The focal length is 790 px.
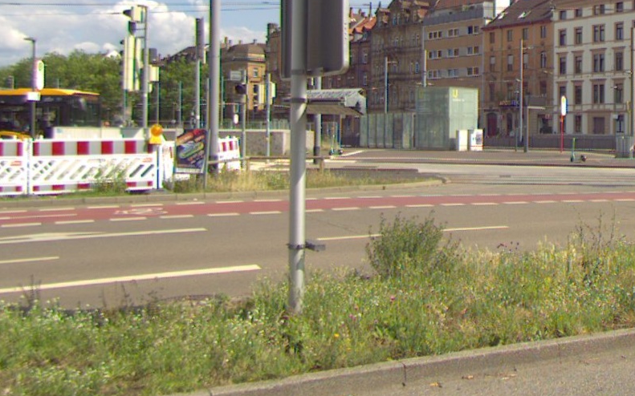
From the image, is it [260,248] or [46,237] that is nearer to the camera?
[260,248]

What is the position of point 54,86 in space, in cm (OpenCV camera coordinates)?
(-1067, -461, 3623)

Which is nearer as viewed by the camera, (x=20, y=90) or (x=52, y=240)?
(x=52, y=240)

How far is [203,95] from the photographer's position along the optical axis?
65.1 ft

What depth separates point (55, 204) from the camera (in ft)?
46.6

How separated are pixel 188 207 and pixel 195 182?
305 centimetres

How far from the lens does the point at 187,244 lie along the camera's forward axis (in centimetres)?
997

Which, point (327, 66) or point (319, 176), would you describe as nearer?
point (327, 66)

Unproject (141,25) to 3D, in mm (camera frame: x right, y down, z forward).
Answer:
(-4537, -4463, 22291)

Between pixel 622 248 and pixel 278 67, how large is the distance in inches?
165

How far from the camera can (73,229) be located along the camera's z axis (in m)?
11.4

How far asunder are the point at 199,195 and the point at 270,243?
575 cm

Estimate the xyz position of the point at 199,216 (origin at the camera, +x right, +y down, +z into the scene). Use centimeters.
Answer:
(-165, 23, 1244)

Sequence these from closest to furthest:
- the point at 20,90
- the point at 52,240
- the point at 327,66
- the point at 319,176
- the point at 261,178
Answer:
the point at 327,66 < the point at 52,240 < the point at 261,178 < the point at 319,176 < the point at 20,90

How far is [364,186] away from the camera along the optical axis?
17268 millimetres

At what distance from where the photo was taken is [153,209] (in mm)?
13254

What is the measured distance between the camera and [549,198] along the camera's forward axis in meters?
14.8

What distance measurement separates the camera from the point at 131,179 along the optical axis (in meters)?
16.3

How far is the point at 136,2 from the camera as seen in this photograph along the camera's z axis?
22384 mm

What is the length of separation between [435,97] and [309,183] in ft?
123

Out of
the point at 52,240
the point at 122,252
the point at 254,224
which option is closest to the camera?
the point at 122,252

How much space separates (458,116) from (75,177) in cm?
4023

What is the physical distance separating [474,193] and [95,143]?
7188 millimetres
